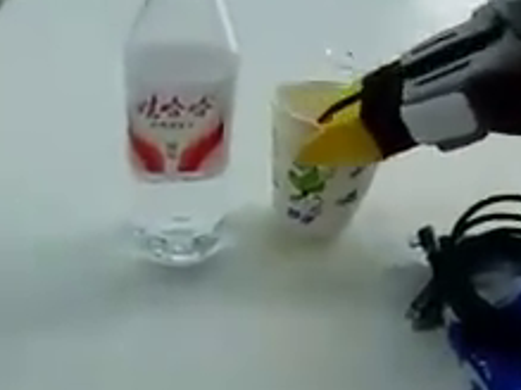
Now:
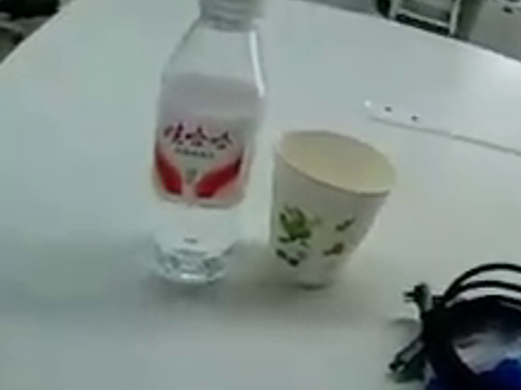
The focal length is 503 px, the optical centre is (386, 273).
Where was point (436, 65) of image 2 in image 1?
[388, 4]
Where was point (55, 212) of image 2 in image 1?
[29, 216]
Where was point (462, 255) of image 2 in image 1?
[455, 192]
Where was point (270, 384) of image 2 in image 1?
[289, 355]
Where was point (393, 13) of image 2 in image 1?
out of view
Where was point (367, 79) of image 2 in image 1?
[324, 28]
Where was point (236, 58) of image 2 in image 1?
[203, 17]
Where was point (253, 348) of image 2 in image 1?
[264, 321]
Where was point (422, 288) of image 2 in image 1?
[427, 231]
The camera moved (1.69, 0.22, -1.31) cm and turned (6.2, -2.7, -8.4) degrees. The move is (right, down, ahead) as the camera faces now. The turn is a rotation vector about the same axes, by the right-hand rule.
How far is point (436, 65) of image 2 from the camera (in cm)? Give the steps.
Same point in image 1: (388, 4)
Lens distortion: too large to triangulate
Depth ~ 85.0 cm
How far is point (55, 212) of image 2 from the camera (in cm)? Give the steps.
Same point in image 1: (29, 216)
Lens distortion: too large to triangulate
Depth ~ 28.3 cm
